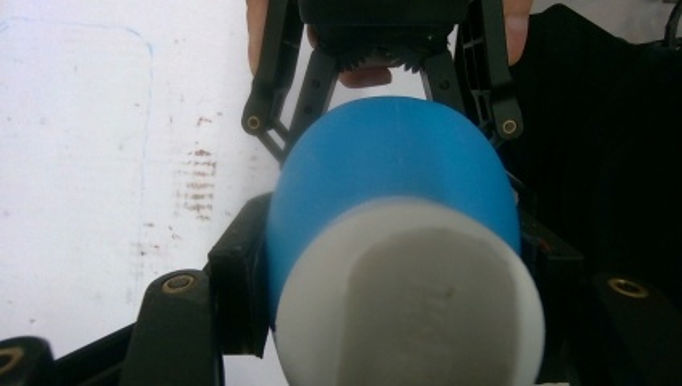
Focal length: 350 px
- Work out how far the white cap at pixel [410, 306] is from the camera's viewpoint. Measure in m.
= 0.06
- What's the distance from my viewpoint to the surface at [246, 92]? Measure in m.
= 0.35
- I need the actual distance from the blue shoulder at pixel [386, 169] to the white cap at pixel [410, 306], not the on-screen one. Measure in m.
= 0.03
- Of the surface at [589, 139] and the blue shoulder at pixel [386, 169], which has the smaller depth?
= blue shoulder at pixel [386, 169]
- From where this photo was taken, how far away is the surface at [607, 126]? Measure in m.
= 0.39
